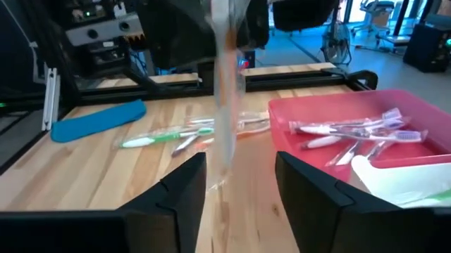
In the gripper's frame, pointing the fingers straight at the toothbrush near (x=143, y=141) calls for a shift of 16.8 cm to the left and 12.9 cm down.
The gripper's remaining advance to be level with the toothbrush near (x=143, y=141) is 31.1 cm.
